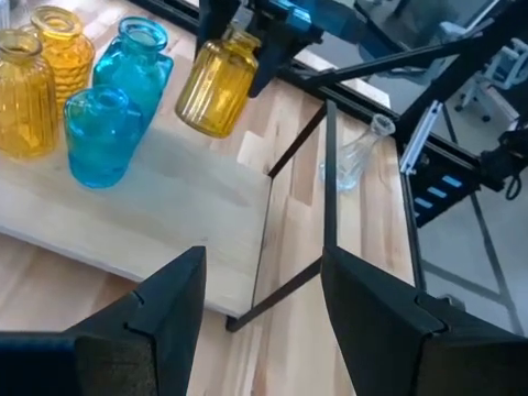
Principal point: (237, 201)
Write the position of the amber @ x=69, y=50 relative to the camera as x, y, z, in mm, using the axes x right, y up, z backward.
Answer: [-160, 145, -340]
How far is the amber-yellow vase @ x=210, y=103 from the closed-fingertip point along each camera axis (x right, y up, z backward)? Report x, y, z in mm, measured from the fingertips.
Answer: [-34, 110, -223]
